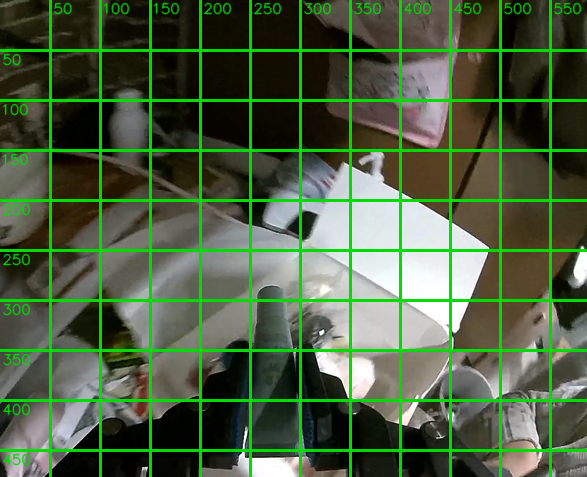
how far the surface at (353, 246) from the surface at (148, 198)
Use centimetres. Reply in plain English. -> About 21.7 cm apart.
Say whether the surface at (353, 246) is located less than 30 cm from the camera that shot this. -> Yes
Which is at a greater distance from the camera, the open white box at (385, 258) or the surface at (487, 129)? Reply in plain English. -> It's the surface at (487, 129).
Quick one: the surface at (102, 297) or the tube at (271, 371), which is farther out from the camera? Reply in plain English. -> It would be the surface at (102, 297).
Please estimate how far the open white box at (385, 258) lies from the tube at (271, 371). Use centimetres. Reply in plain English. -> Looks like 13.4 cm.
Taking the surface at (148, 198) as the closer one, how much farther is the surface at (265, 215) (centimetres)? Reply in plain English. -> 12.9 cm.
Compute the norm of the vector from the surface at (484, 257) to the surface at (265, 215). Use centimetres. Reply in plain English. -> Best guess: 29.9 cm.
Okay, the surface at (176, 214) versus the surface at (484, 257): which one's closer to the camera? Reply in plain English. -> Should be the surface at (484, 257).
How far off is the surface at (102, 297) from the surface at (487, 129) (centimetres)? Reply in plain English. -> roughly 59.1 cm
